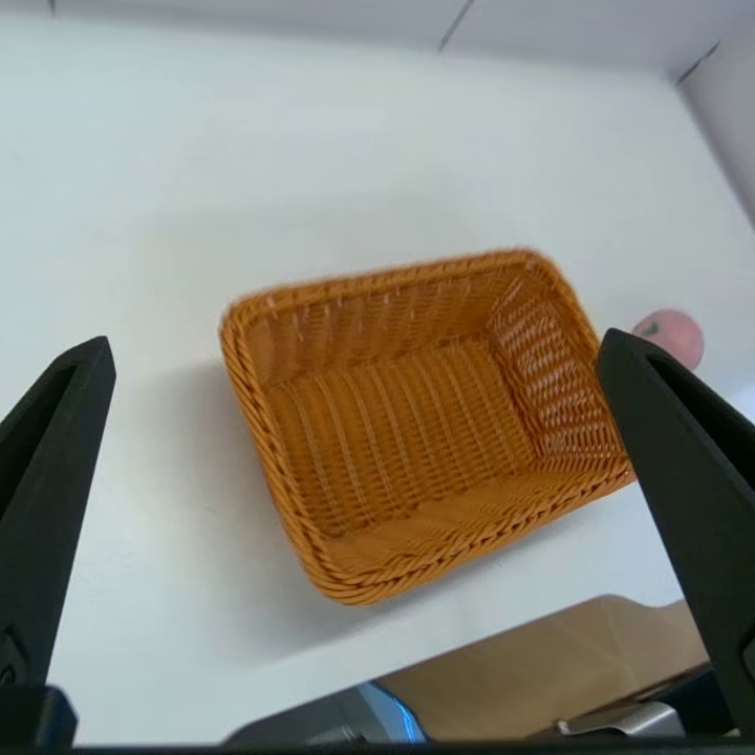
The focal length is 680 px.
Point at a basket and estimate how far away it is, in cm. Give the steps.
Location: (369, 281)
Opposite edges: (382, 269), (484, 555)
Size in pixels = √((484 − 382)² + (555 − 269)²) = 304 px
Actual size ≈ 20.3 cm
Distance from the camera = focal length × actual size ÷ size in pixels = 680 × 20.3 ÷ 304 = 45.4 cm
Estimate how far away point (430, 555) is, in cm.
40.1
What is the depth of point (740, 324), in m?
0.780
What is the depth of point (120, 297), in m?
0.498
